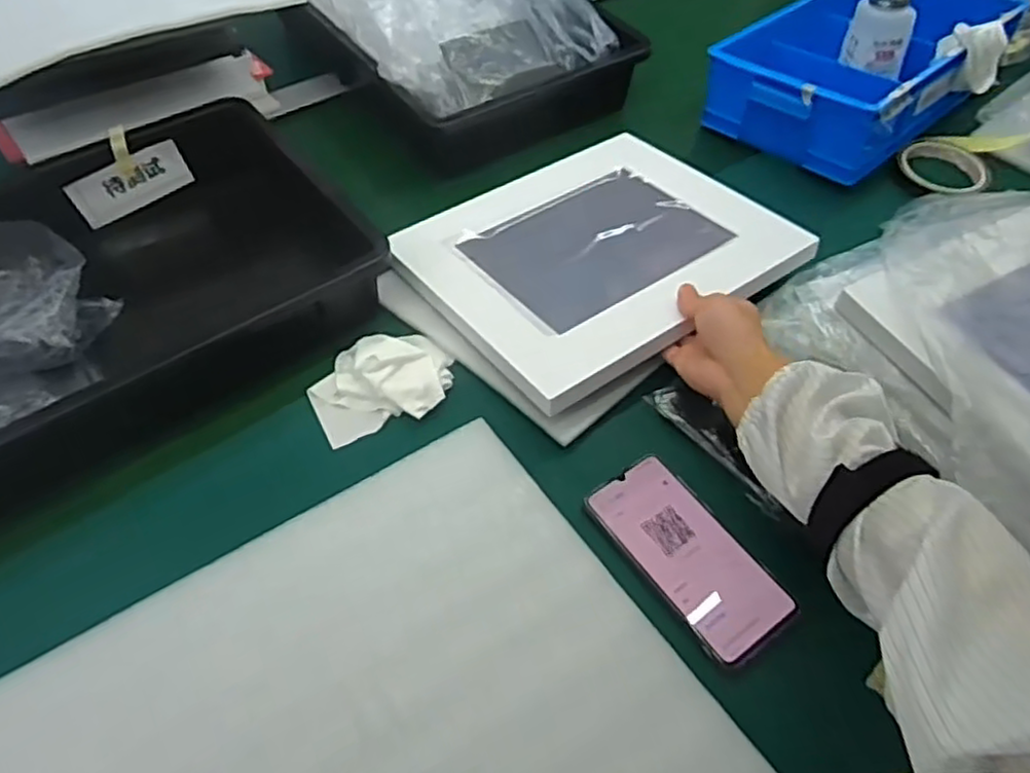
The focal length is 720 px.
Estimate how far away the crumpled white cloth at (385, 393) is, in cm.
56.9
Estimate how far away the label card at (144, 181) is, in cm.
69.2
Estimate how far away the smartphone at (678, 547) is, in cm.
49.7
